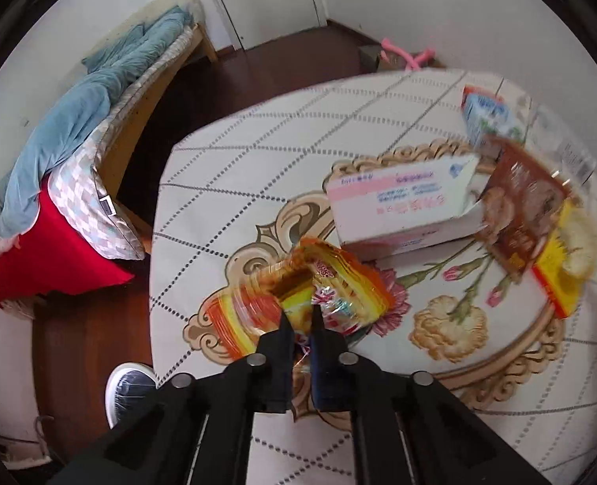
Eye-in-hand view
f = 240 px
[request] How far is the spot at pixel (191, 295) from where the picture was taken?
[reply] about 17.2 centimeters
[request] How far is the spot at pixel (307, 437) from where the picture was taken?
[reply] about 11.2 centimeters
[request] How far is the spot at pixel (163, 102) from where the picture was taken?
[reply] about 149.0 centimeters
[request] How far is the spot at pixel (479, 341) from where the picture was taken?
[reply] about 11.2 centimeters
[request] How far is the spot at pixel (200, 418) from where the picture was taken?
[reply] about 6.0 centimeters
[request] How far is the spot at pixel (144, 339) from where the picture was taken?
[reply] about 64.8 centimeters
